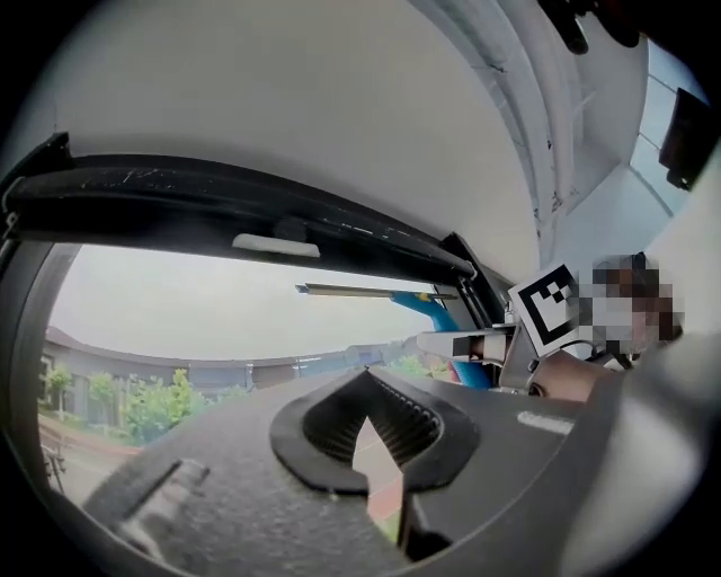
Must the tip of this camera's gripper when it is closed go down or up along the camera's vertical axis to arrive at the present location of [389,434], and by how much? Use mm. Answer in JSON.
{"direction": "down", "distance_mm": 32}

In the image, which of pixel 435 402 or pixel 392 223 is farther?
pixel 392 223

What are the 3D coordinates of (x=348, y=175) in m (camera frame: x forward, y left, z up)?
(0.242, 0.024, 0.174)

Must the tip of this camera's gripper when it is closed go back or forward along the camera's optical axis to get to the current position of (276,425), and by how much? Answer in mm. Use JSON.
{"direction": "back", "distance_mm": 62}

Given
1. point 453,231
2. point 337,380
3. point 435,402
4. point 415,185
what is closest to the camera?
point 435,402

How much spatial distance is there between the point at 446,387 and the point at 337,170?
28.8cm

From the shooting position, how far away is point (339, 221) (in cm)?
16.4

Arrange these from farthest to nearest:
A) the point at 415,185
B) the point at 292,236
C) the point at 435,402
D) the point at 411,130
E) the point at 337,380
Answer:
1. the point at 415,185
2. the point at 411,130
3. the point at 292,236
4. the point at 337,380
5. the point at 435,402

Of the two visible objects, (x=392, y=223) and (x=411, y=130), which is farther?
(x=392, y=223)

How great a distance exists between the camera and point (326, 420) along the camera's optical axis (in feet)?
0.214

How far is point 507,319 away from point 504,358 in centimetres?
3.9

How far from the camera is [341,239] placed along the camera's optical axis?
168 millimetres

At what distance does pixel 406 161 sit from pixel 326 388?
0.318 metres

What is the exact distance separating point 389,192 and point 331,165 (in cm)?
11.5

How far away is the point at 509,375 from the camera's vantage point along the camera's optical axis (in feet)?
0.346

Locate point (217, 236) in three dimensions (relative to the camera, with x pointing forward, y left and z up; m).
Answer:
(0.110, 0.118, 0.040)

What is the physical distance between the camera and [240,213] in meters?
0.116

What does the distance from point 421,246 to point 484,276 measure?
0.253m

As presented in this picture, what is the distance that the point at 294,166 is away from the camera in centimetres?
20.6

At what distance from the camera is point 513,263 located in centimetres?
81.4

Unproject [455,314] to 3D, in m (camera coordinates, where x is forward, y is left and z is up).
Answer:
(0.378, -0.222, -0.073)

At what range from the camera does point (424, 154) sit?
235mm

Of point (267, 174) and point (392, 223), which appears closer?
point (267, 174)

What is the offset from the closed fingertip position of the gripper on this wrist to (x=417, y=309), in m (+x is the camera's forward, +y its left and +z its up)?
(0.111, -0.064, 0.020)

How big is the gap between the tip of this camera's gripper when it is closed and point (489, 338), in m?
0.114

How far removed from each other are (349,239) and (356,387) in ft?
0.446

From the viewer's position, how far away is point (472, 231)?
45.3 centimetres
